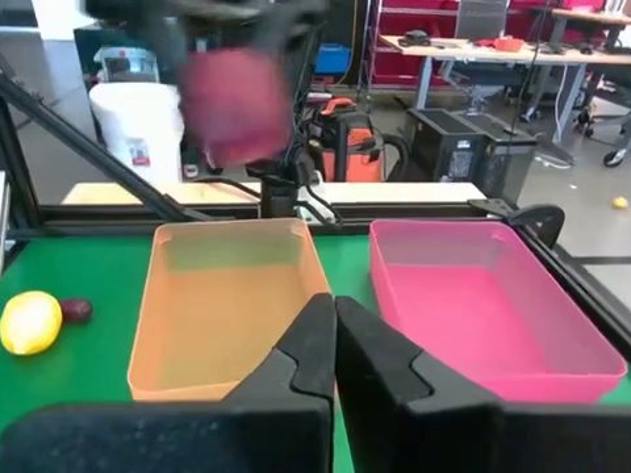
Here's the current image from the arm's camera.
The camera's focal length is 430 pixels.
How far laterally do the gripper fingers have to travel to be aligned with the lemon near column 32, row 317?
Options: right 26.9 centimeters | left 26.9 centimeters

left 26.9 centimeters

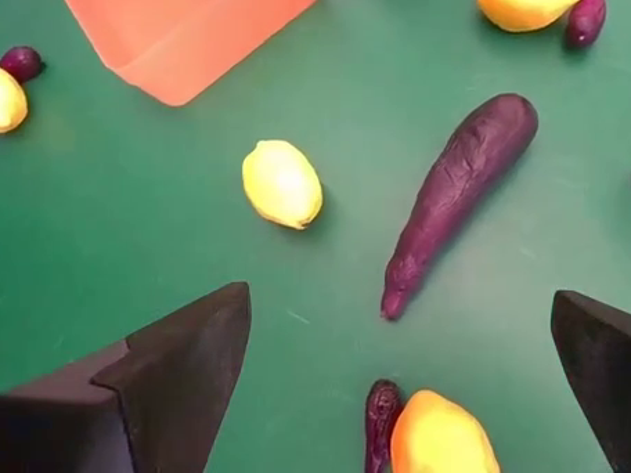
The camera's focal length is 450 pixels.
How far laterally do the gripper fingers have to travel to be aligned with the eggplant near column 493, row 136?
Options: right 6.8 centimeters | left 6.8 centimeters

right 6.8 centimeters

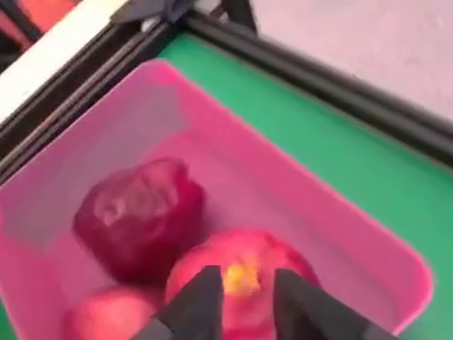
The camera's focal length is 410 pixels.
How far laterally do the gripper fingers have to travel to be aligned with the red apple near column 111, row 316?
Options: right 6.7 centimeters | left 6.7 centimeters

left 6.7 centimeters

